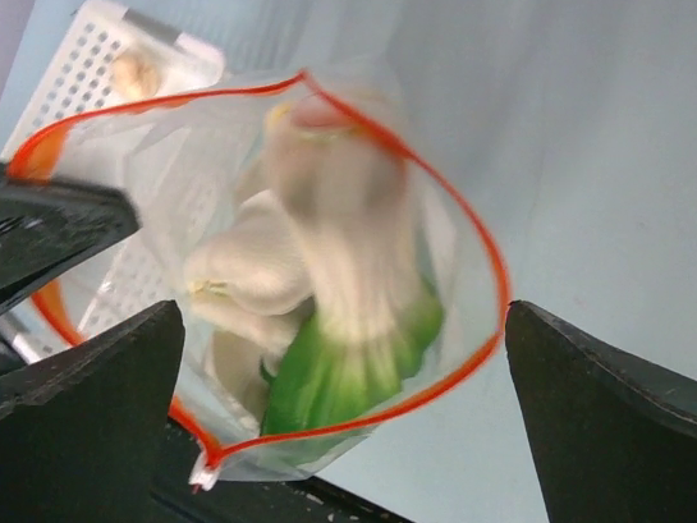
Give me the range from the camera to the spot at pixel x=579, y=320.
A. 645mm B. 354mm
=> B.
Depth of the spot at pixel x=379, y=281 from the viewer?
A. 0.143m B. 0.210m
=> B.
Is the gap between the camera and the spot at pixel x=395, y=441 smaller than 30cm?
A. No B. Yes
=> A.
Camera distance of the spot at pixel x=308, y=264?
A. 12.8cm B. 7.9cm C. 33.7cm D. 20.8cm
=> D.
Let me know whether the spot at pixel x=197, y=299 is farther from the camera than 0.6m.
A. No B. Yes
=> A.
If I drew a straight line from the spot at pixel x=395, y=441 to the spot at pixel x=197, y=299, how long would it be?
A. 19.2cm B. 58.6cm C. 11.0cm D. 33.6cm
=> A.
